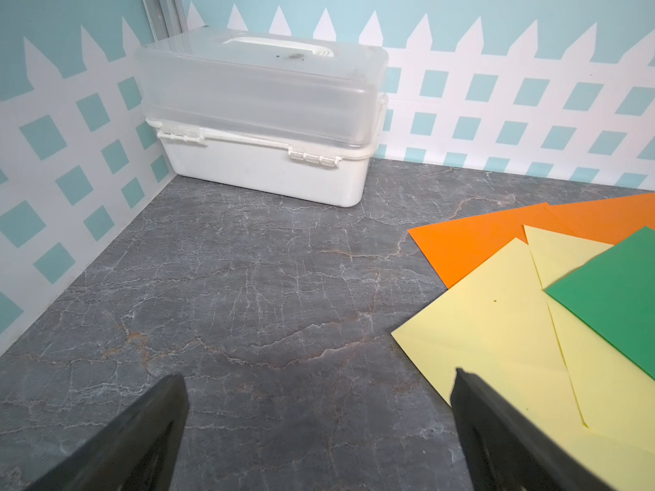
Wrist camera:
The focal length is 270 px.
Q1. I need to know whether the yellow sheet located at (475, 333) is less than 7.4 centimetres from the hand's fingertips.
A: No
B: Yes
A1. A

Q2. How far is the fingertip position from the green sheet located at (634, 292)?
A: 65.0 centimetres
B: 32.8 centimetres
A2. B

